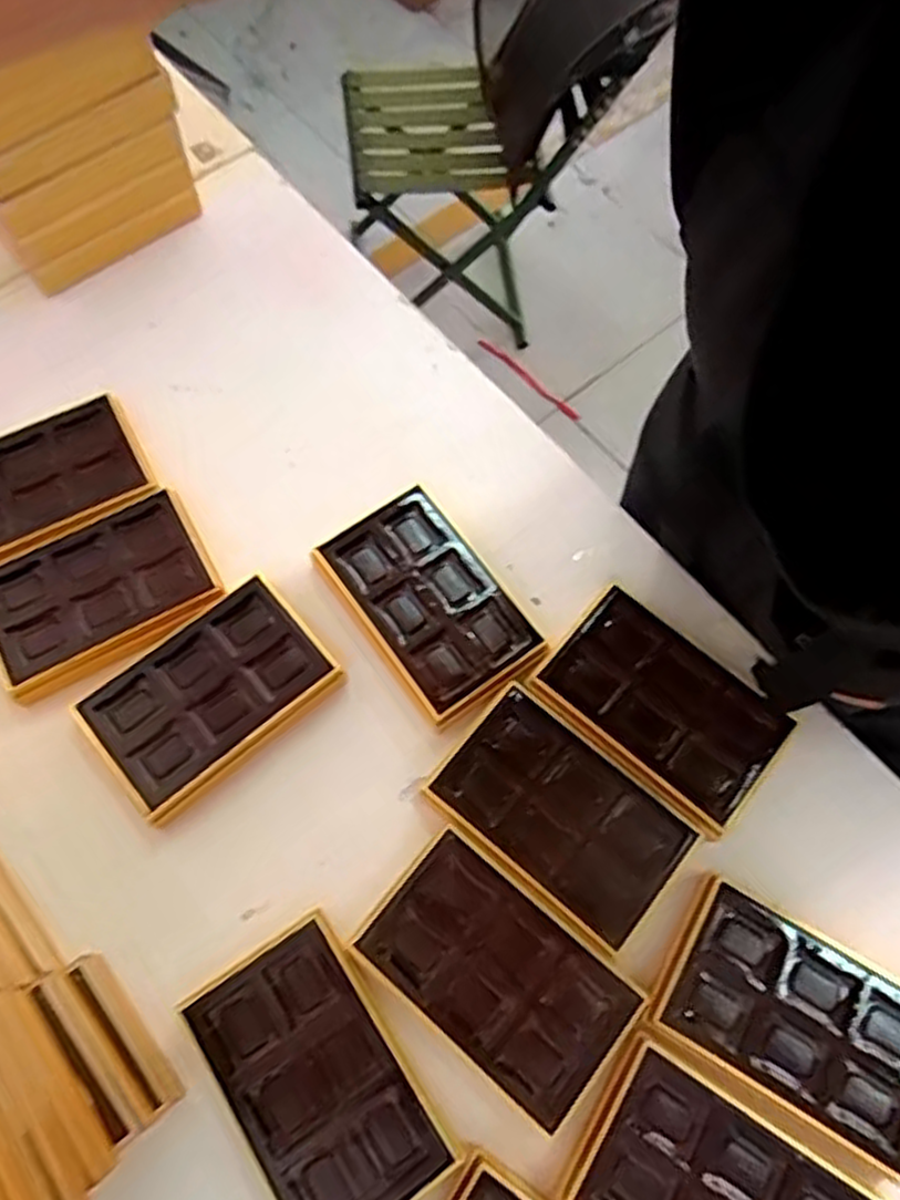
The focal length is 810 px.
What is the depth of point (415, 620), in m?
0.593
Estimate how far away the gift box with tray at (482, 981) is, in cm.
52.2
